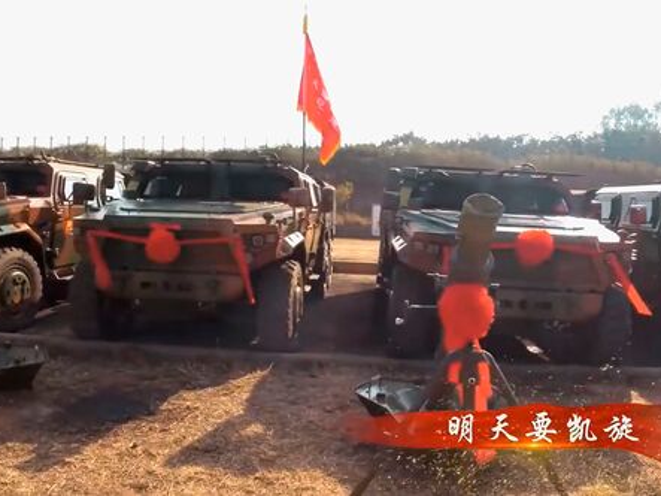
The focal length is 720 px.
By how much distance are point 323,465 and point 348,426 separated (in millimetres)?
584

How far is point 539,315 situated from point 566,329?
0.87 m

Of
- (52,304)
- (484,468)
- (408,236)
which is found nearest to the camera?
(484,468)

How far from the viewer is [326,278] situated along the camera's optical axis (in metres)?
9.45

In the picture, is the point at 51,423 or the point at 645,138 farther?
the point at 645,138

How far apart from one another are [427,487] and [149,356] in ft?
9.31

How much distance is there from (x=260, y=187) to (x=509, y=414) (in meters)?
4.77

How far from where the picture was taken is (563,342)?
239 inches

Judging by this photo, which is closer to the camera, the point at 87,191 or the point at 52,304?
the point at 87,191

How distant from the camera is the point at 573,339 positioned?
5990mm

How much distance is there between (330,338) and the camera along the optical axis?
22.4 feet

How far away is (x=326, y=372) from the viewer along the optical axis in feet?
17.6

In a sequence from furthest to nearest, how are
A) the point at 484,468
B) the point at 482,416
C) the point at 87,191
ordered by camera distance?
the point at 87,191 → the point at 484,468 → the point at 482,416

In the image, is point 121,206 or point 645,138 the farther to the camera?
point 645,138

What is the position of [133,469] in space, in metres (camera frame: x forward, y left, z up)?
(3.55, 0.97, -1.10)

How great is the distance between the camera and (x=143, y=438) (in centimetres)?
399

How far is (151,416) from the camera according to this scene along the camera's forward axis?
4.37m

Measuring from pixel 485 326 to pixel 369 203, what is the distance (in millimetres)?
34616

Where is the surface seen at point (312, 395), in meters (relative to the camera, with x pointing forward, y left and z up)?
(4.84, 0.12, -0.99)

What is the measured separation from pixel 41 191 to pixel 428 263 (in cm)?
483

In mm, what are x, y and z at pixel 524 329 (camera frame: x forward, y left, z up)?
(5505, -1487, -623)

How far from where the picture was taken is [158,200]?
21.8ft

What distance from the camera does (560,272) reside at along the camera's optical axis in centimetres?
532
